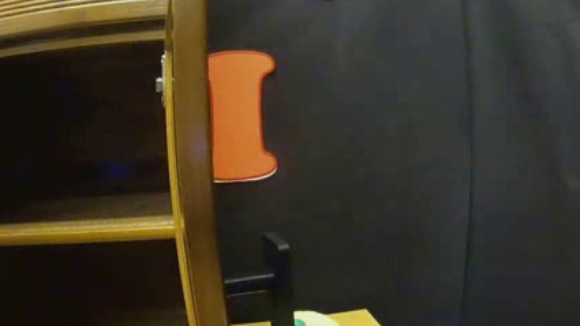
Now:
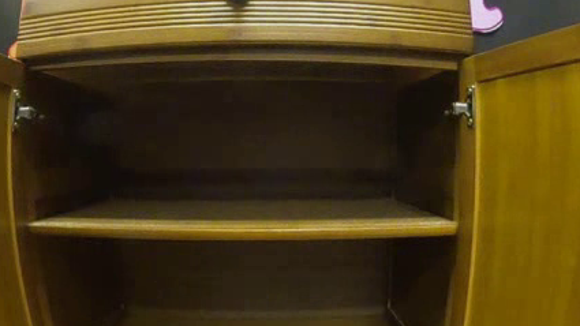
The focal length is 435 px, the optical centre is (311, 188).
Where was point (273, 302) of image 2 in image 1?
[99, 304]
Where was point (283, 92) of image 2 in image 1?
[82, 83]
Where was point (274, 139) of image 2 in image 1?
[76, 134]
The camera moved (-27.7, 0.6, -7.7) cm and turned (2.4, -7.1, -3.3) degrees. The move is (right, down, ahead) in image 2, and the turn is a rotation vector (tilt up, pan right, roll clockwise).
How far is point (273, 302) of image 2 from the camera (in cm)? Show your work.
Match in image 1: (99, 304)
Lens distortion: too large to triangulate
Estimated depth ≈ 92.8 cm
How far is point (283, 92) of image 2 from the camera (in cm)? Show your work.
Match in image 1: (82, 83)
Lens distortion: too large to triangulate
Estimated depth ≈ 87.4 cm
